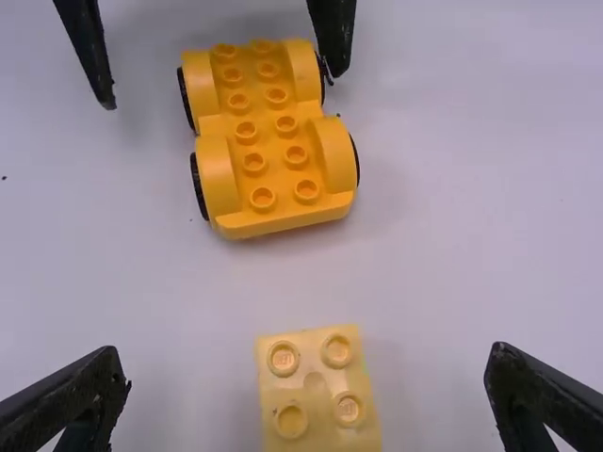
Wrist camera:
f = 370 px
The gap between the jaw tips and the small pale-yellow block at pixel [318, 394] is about 1.4 cm.
